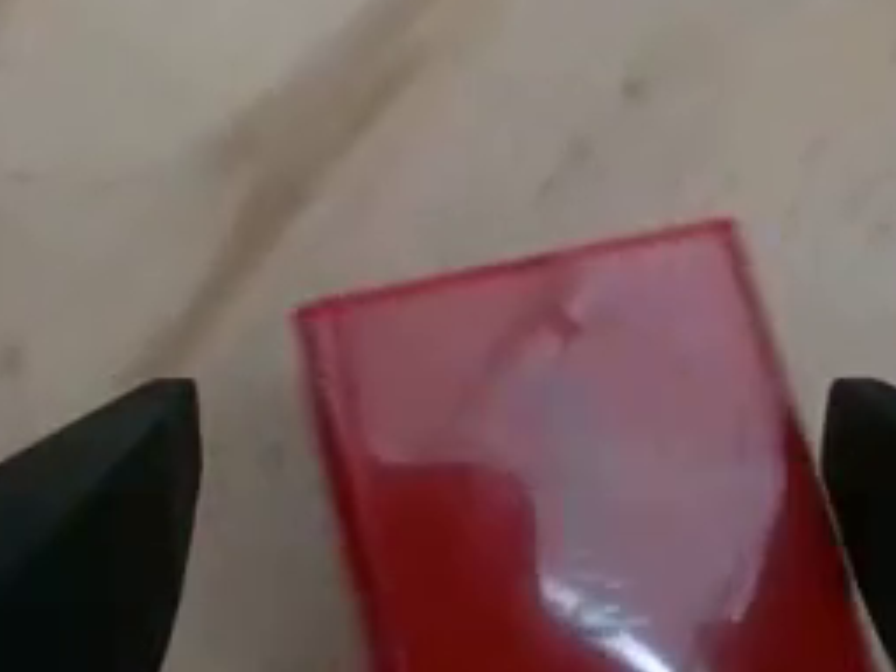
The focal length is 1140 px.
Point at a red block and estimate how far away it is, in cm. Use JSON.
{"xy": [603, 519], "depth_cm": 10.3}
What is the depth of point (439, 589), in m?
0.101
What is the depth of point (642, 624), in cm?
10.0
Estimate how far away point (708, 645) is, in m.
0.100
